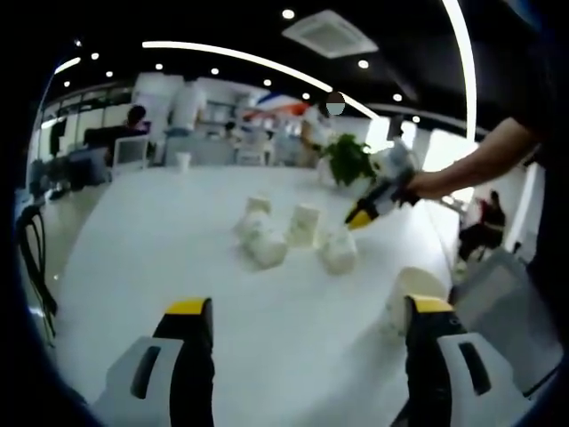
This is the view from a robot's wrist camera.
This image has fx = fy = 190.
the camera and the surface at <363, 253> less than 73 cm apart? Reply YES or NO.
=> YES.
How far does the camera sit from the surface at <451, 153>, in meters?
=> It's 3.68 m away.
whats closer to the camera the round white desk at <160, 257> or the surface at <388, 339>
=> That's the surface at <388, 339>.
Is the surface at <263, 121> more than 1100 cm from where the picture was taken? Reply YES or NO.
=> NO.
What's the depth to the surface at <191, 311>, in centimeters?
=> 8 cm.
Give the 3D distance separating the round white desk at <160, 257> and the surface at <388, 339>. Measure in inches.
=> About 15 in, straight-line.
